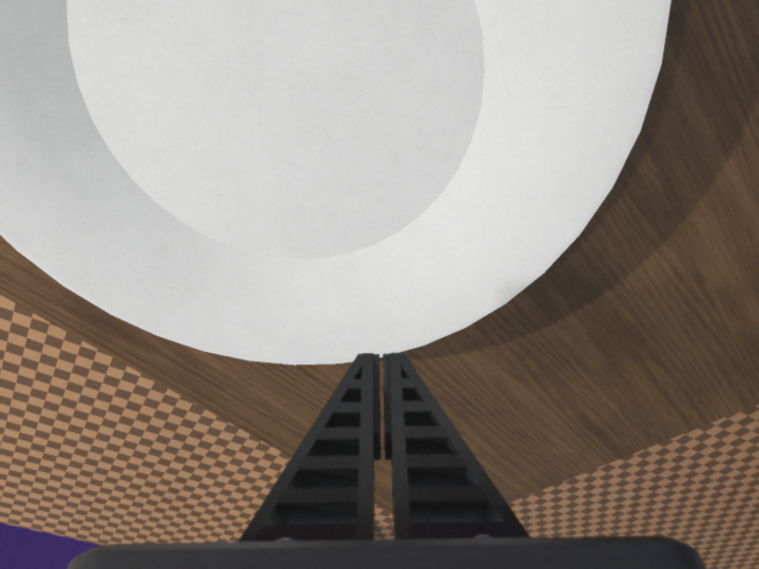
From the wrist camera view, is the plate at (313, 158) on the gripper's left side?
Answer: yes
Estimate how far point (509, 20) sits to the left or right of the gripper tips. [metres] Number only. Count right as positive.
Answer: 0.042
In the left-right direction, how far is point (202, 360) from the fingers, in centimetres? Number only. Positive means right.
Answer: -9.5
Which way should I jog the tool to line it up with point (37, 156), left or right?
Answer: left
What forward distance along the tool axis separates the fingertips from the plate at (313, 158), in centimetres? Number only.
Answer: 8.1
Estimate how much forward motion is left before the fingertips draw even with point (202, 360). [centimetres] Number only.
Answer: 8.4
